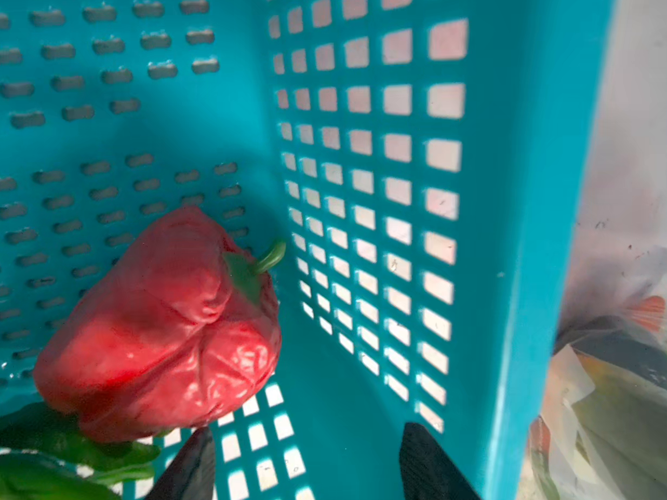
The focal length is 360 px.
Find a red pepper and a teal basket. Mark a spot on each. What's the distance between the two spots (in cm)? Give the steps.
Red pepper: pixel (164, 351), depth: about 11.2 cm
Teal basket: pixel (315, 58), depth: about 11.0 cm
Offset across the image: about 9.5 cm
Depth offset = 11.2 - 11.0 = 0.2 cm
Distance = sqrt(offset across the image^2 + depth offset^2) = sqrt(9.5^2 + 0.2^2) = 9.5 cm
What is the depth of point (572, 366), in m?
0.20
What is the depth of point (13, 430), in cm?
11.8
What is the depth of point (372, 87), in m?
0.09
